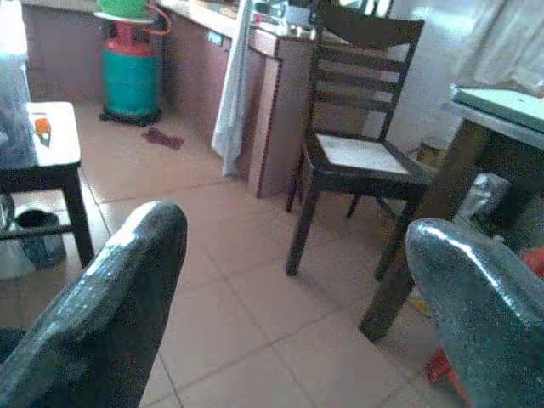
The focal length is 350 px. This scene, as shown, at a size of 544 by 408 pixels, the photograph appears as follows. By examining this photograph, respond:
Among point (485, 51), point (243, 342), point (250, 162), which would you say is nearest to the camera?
point (243, 342)

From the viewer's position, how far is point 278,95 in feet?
4.20

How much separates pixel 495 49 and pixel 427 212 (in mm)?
710

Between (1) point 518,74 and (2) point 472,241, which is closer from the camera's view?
(2) point 472,241

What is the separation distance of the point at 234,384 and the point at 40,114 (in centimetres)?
87.9

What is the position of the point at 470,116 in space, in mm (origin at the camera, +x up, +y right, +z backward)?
(164, 366, -635)

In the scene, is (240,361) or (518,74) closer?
(240,361)

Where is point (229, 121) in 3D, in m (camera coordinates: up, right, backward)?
(0.339, -0.187, -1.425)

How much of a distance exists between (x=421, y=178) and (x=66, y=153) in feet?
3.10

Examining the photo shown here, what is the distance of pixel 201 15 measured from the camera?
154.2cm

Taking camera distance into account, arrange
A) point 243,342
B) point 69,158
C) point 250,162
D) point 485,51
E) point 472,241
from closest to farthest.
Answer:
point 472,241 → point 69,158 → point 243,342 → point 485,51 → point 250,162

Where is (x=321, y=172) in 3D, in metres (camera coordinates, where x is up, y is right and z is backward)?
(0.085, 0.131, -0.948)

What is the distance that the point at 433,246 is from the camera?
0.290 ft

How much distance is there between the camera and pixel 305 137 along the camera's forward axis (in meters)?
1.14

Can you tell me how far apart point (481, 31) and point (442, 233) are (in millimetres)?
1323

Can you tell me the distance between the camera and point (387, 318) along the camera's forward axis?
0.94 meters

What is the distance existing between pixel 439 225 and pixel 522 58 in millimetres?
1299

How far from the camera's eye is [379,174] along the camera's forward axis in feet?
3.21

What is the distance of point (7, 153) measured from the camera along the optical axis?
72.0 centimetres

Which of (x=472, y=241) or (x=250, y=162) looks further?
(x=250, y=162)

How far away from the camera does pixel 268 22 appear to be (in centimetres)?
124.0

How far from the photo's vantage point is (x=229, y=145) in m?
1.52

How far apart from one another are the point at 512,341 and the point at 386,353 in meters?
1.03
